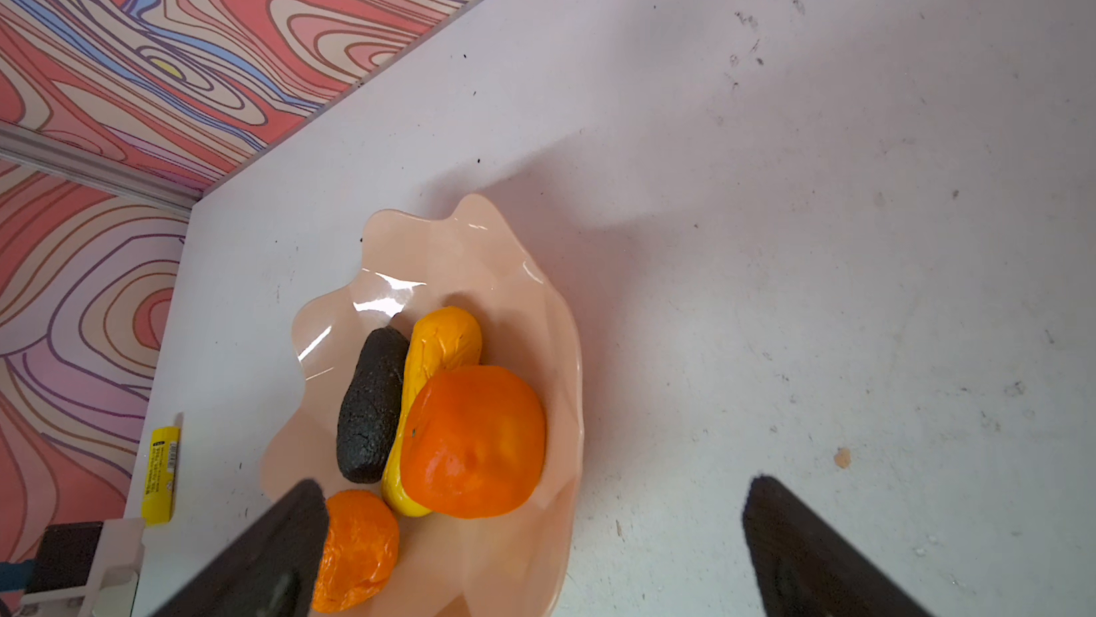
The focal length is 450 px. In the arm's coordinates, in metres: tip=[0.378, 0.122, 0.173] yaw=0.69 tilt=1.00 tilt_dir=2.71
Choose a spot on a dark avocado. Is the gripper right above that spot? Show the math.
Dark avocado: pixel (374, 397)
Going straight down, the gripper lands at: (711, 468)
Gap right in the picture ≈ -0.188 m
Gap up in the picture ≈ 0.039 m
Picture right, in the arm's axes = (cos(yaw), sin(yaw)) = (cos(0.69), sin(0.69)) = (0.771, 0.637)
Picture up, in the arm's axes = (-sin(yaw), cos(yaw)) = (-0.637, 0.771)
Move = gap right × picture right + gap up × picture up = -0.188 × (0.771, 0.637) + 0.039 × (-0.637, 0.771) = (-0.170, -0.090) m
New position = tip + move = (0.378, 0.122) + (-0.170, -0.090) = (0.208, 0.032) m
Length of the move = √((-0.170)² + (-0.090)²) = 0.192 m
Lined up (within 0.02 m)? 0.192 ≥ 0.02, so no
